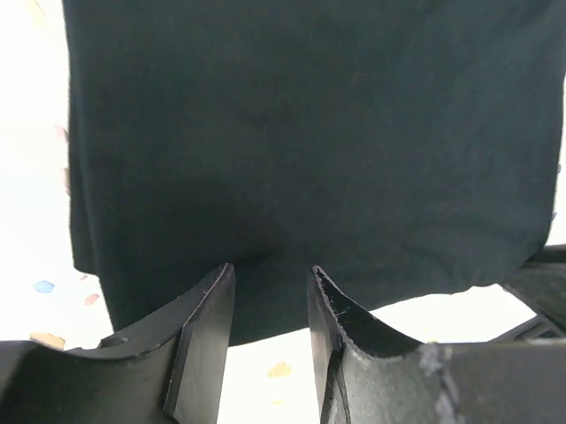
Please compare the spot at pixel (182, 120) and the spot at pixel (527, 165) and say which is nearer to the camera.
the spot at pixel (182, 120)

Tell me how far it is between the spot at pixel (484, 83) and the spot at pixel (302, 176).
12.0 centimeters

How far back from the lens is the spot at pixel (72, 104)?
13.0 centimeters

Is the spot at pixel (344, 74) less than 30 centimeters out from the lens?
yes

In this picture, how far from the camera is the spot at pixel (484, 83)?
19.3 centimeters

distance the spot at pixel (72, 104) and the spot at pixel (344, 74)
11.6 centimeters

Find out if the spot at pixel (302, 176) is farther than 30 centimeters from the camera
no

